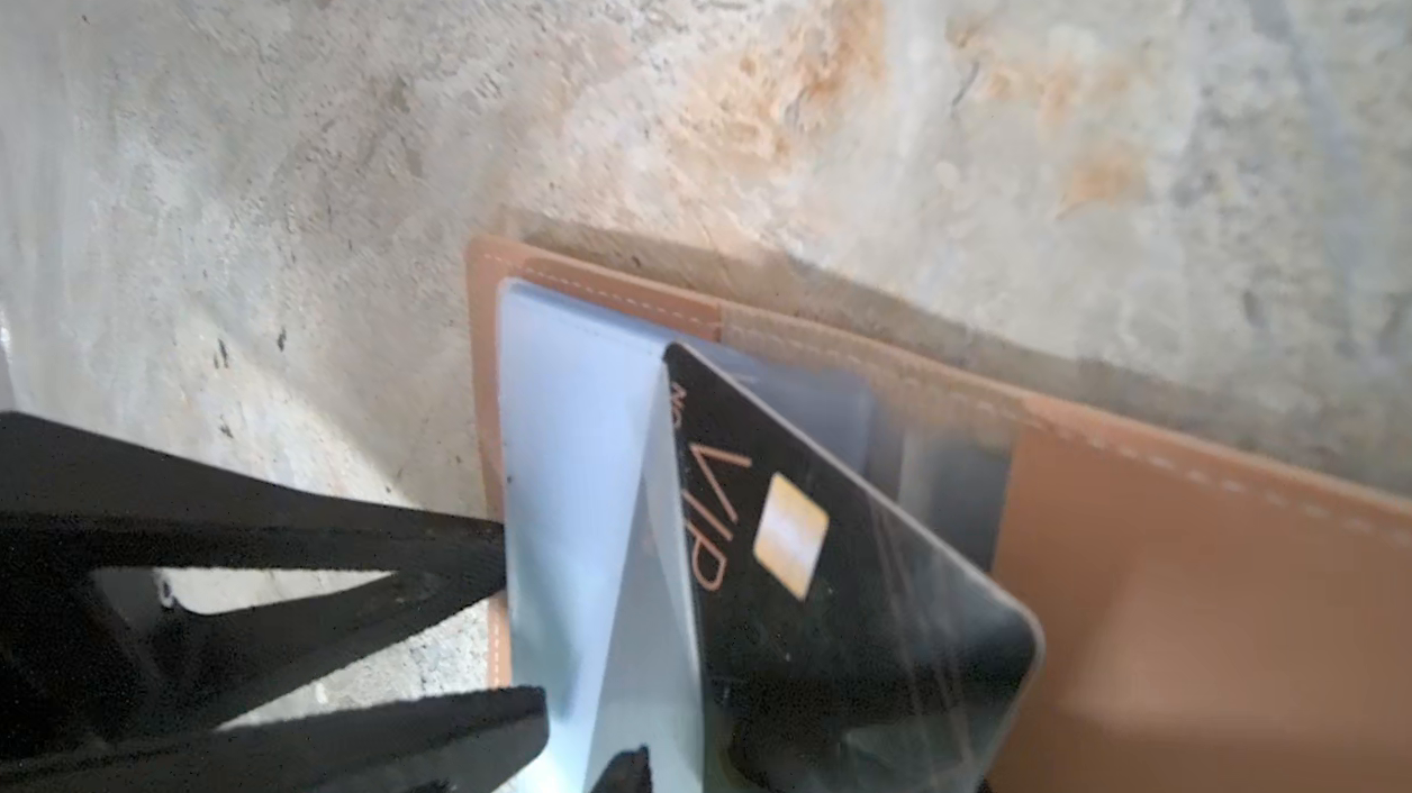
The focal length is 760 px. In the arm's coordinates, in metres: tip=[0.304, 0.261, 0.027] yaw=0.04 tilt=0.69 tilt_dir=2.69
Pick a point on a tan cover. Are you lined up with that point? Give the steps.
Tan cover: at (1381, 690)
Going straight down, the gripper lands at: (793, 784)
Error right in the picture ≈ 0.056 m
Error up in the picture ≈ 0.025 m
Picture right, in the arm's axes = (cos(yaw), sin(yaw)) = (cos(0.04), sin(0.04)) = (0.999, 0.040)
Picture up, in the arm's axes = (-sin(yaw), cos(yaw)) = (-0.040, 0.999)
Move = error right · picture right + error up · picture up = 0.056 · (0.999, 0.040) + 0.025 · (-0.040, 0.999) = (0.055, 0.027) m
Target = tip + move = (0.304, 0.261) + (0.055, 0.027) = (0.359, 0.288) m
Distance to move = √(0.055² + 0.027²) = 0.061 m
Lined up (within 0.02 m)? 0.061 ≥ 0.02, so no
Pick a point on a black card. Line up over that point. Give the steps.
Black card: at (852, 662)
Going straight down, the gripper lands at: (793, 784)
Error right in the picture ≈ 0.011 m
Error up in the picture ≈ 0.021 m
Picture right, in the arm's axes = (cos(yaw), sin(yaw)) = (cos(0.04), sin(0.04)) = (0.999, 0.040)
Picture up, in the arm's axes = (-sin(yaw), cos(yaw)) = (-0.040, 0.999)
Move = error right · picture right + error up · picture up = 0.011 · (0.999, 0.040) + 0.021 · (-0.040, 0.999) = (0.010, 0.021) m
Target = tip + move = (0.304, 0.261) + (0.010, 0.021) = (0.314, 0.282) m
Distance to move = √(0.010² + 0.021²) = 0.023 m
Lined up before moving (within 0.02 m)? 0.023 ≥ 0.02, so no
